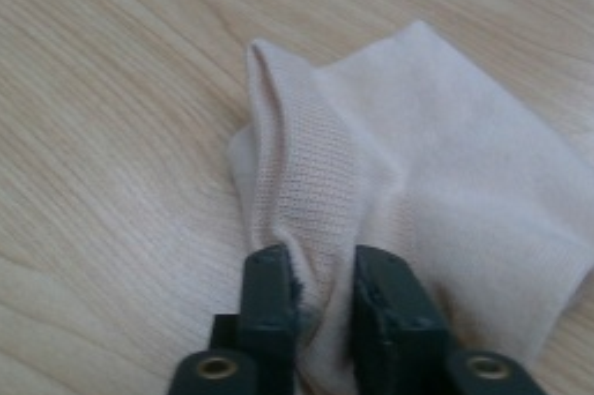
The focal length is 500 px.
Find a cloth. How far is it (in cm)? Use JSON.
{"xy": [391, 155], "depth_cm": 10.7}
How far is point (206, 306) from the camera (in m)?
0.116
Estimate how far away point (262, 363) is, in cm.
7.2
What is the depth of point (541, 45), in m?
0.154
